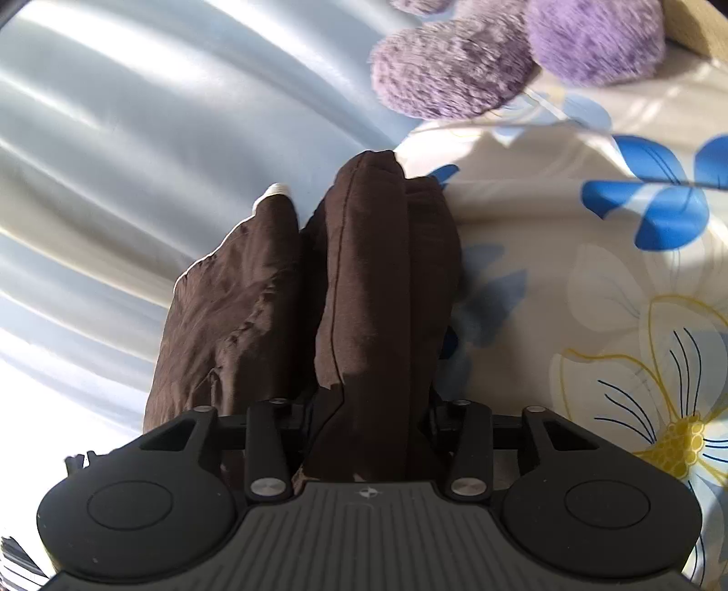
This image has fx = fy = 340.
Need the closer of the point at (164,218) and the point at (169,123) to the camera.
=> point at (169,123)
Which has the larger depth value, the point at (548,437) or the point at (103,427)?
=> point at (103,427)
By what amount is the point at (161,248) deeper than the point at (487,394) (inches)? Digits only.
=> 14.5
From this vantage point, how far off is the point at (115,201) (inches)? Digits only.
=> 16.5
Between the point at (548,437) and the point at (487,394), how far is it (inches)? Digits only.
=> 2.7
